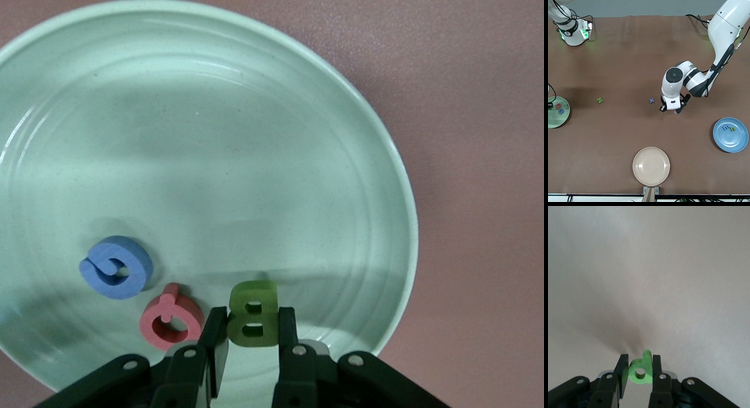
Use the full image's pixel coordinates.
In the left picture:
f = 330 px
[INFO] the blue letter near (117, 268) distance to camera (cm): 16
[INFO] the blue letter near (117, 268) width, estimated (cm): 3
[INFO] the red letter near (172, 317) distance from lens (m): 0.18
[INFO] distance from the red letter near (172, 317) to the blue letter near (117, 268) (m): 0.04
